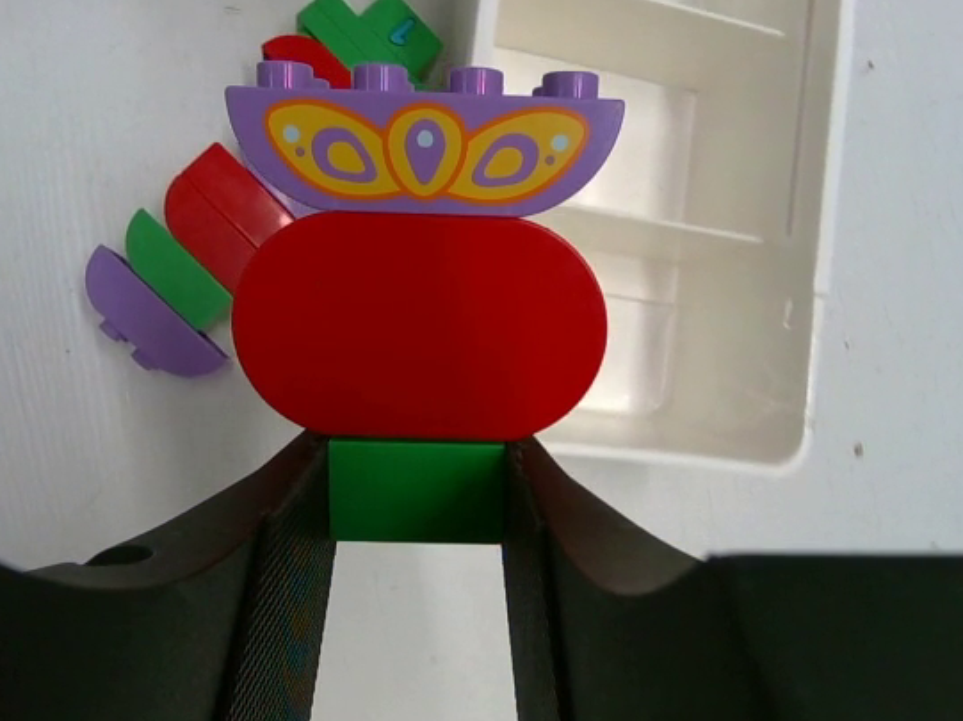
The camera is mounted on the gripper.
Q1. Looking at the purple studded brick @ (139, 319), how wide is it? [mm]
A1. approximately 19 mm

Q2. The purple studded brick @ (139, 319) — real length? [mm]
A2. approximately 56 mm

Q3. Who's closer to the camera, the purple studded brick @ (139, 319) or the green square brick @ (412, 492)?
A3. the green square brick

